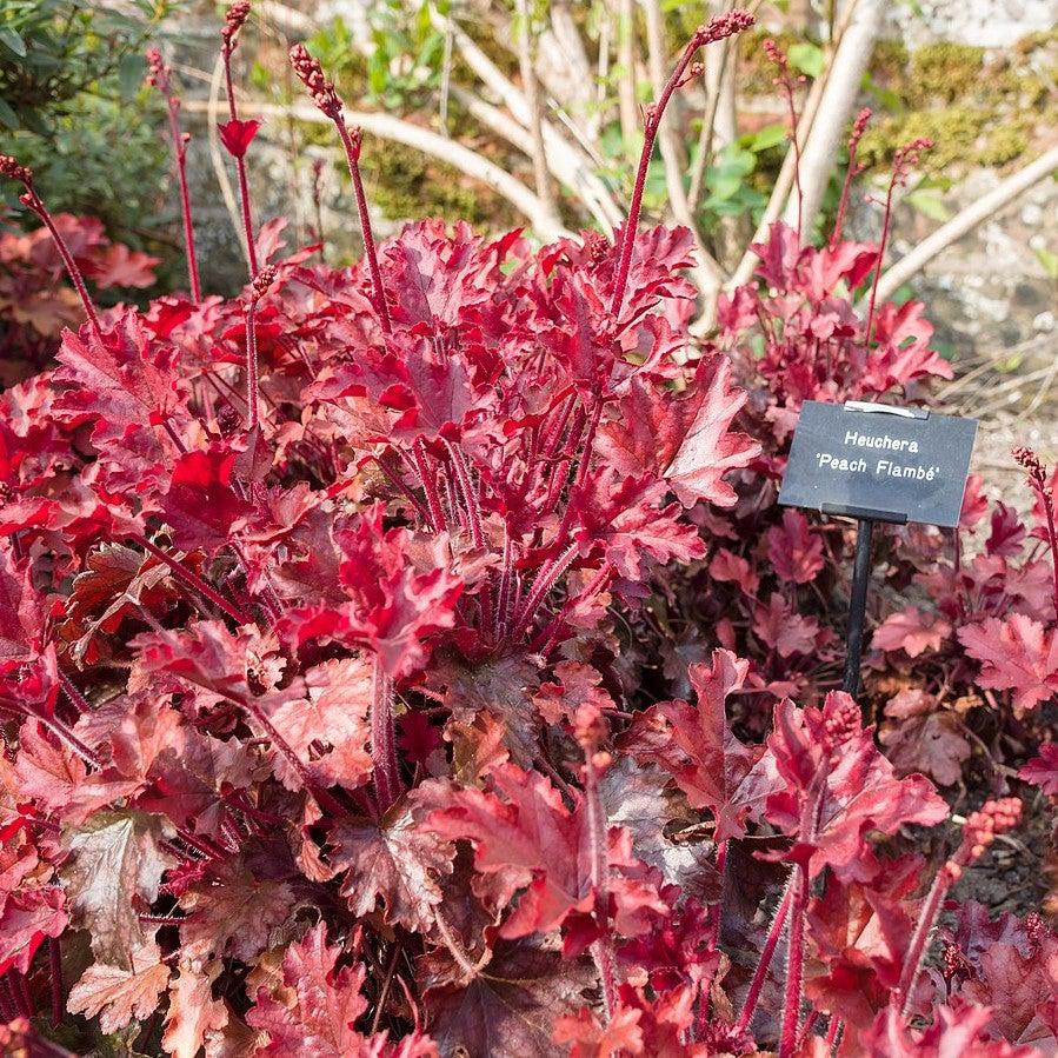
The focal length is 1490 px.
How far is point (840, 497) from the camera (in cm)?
87.5
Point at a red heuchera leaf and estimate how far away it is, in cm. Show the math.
Location: (532, 849)
Opposite edges: (454, 790), (619, 915)
Size in the image = sqrt((619 - 454)^2 + (915 - 790)^2) = 207 px
Physical size: about 8.1 cm
Distance from the camera = focal length * physical size / size in the image = 1490 * 8.1 / 207 = 58.3 cm
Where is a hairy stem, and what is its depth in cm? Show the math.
Location: (600, 882)
Opposite edges: (589, 747), (610, 1016)
Size in the image = sqrt((610 - 589)^2 + (1016 - 747)^2) = 270 px
Physical size: about 10.2 cm
Distance from the camera = focal length * physical size / size in the image = 1490 * 10.2 / 270 = 56.3 cm
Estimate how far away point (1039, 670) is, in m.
0.828
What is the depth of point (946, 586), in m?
0.963
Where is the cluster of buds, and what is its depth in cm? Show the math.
Location: (983, 832)
Opposite edges: (947, 876), (1015, 797)
Size in the image = sqrt((1015 - 947)^2 + (876 - 797)^2) = 104 px
Physical size: about 3.7 cm
Distance from the camera = focal length * physical size / size in the image = 1490 * 3.7 / 104 = 53.0 cm
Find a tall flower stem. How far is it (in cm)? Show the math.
Location: (652, 128)
Opposite edges: (610, 312), (734, 8)
Size in the image = sqrt((734 - 610)^2 + (312 - 8)^2) = 328 px
Physical size: about 14.8 cm
Distance from the camera = focal length * physical size / size in the image = 1490 * 14.8 / 328 = 67.2 cm
